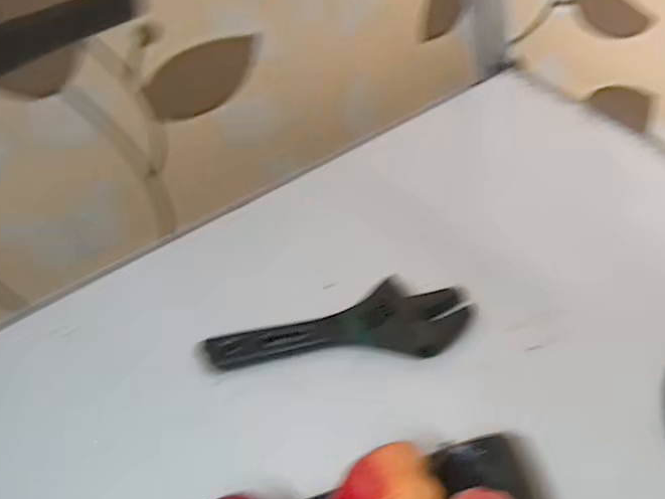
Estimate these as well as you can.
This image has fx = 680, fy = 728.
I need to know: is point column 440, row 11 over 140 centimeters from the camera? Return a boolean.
False
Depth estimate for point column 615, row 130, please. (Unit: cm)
67.9 centimeters
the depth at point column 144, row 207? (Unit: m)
0.750 meters
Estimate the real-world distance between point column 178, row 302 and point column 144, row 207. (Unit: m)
0.148 meters
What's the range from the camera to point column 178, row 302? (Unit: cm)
63.2 centimeters
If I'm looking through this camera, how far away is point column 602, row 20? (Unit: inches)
26.8 inches
